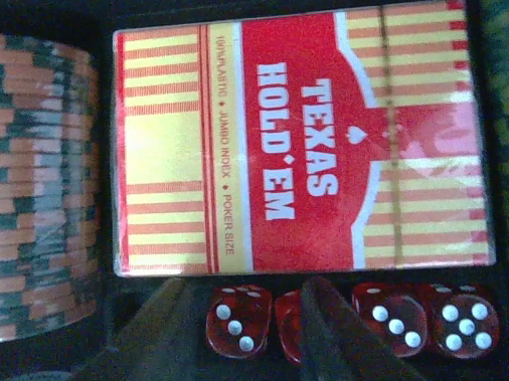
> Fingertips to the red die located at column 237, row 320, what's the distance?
10 mm.
